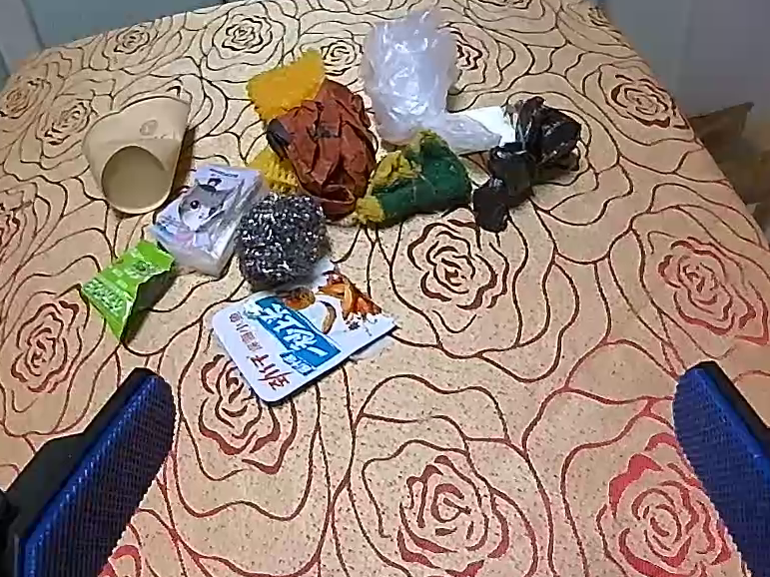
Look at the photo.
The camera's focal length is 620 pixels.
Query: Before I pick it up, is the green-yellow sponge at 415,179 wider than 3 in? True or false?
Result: false
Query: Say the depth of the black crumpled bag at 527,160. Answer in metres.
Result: about 0.359 m
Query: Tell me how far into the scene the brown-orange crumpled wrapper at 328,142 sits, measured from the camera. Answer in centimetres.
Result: about 35.9 cm
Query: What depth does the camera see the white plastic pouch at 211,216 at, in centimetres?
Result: about 35.6 cm
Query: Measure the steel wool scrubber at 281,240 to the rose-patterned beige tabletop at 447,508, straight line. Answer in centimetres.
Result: about 16.4 cm
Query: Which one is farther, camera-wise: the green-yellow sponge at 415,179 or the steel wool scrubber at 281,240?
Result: the green-yellow sponge
